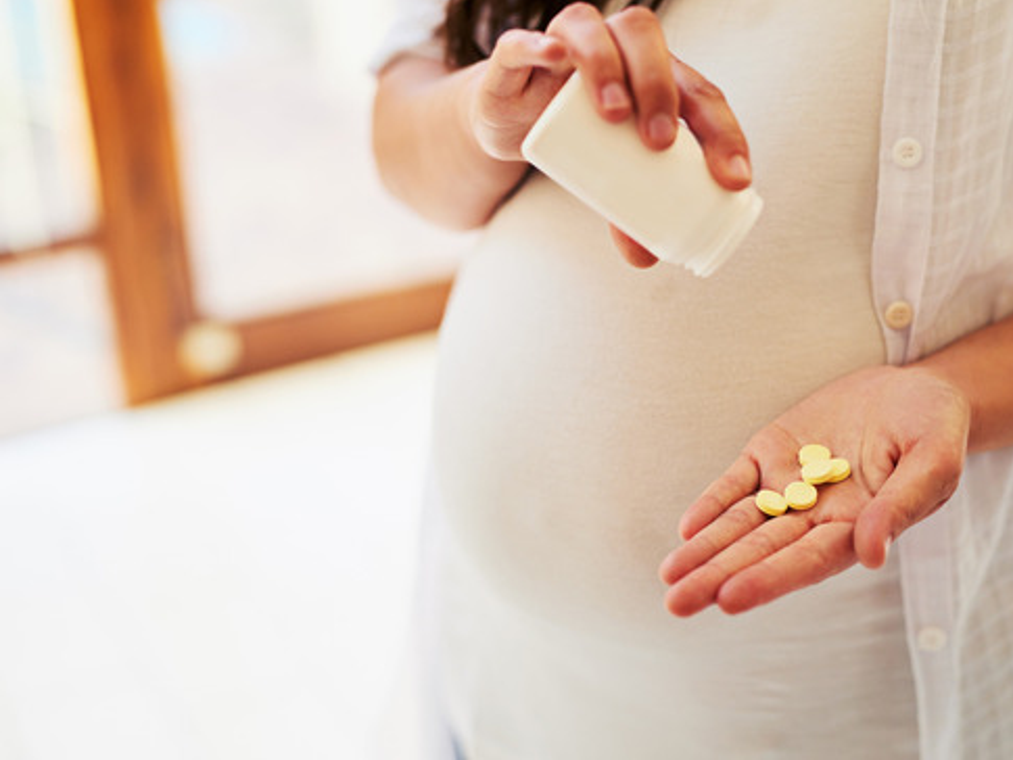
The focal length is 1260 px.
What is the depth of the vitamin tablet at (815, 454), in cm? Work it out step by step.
Edge pixels: (797, 457), (833, 453)
Physical size ≈ 2.1 cm
Apparent size = √((833 − 797)² + (457 − 453)²) = 36 px
Distance = focal length × physical size ÷ apparent size = 1260 × 2.1 ÷ 36 = 73.5 cm
